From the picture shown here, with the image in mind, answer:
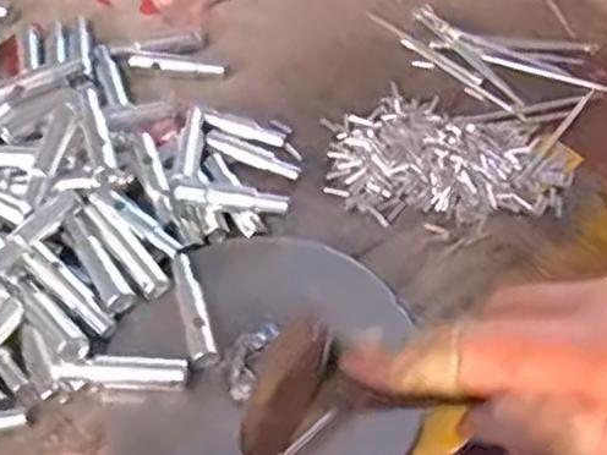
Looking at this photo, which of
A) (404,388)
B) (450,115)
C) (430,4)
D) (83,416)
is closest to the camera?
(404,388)

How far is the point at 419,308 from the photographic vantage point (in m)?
0.348

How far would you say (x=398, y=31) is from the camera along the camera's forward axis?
46.1cm

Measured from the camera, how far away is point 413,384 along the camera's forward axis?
0.237 m

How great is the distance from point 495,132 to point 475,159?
2.7 cm

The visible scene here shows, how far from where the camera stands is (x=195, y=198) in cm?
35.6

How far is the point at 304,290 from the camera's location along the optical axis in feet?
1.140

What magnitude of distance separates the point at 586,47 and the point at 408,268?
0.193 metres

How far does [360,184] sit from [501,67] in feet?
0.401

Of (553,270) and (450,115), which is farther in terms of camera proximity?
(450,115)

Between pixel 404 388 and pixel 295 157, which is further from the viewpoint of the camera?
pixel 295 157

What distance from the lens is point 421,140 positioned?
391 mm

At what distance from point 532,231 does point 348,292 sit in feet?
0.324

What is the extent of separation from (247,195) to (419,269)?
86 mm

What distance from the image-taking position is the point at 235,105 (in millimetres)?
424

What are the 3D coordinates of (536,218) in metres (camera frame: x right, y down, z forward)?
(0.113, -0.004, 0.377)

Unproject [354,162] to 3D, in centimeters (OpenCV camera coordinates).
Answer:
(2.5, -3.3, 39.2)

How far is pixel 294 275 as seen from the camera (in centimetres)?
35.0

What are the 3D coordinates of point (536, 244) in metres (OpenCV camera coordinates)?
(0.111, 0.008, 0.371)

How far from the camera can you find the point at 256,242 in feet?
1.170

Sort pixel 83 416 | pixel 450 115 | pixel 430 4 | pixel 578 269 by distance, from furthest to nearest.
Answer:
pixel 430 4 > pixel 450 115 > pixel 578 269 > pixel 83 416

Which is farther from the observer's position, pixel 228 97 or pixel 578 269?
pixel 228 97

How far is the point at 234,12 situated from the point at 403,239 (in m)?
0.184
